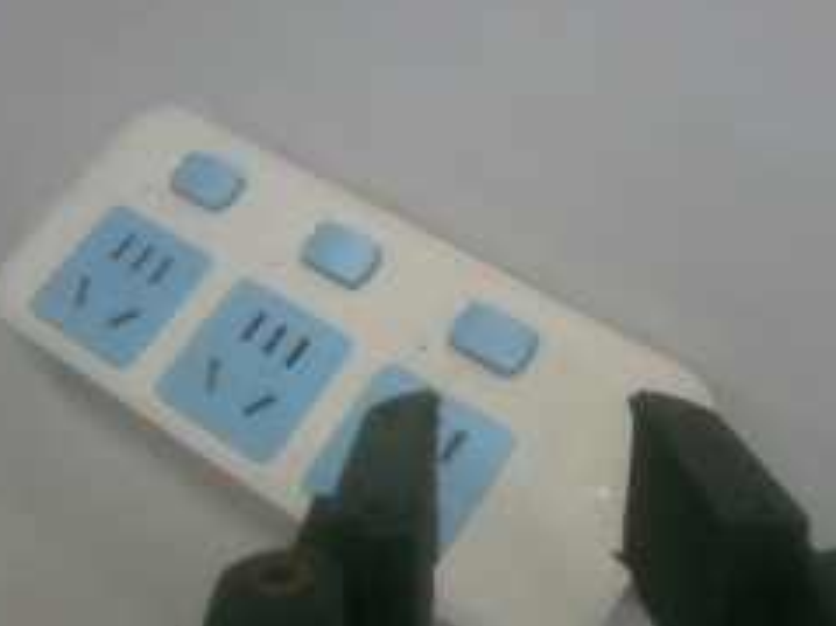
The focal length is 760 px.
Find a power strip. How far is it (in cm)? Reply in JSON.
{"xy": [243, 299], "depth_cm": 17.6}
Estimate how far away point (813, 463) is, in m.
0.182
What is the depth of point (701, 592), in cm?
7.8
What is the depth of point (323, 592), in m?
0.069
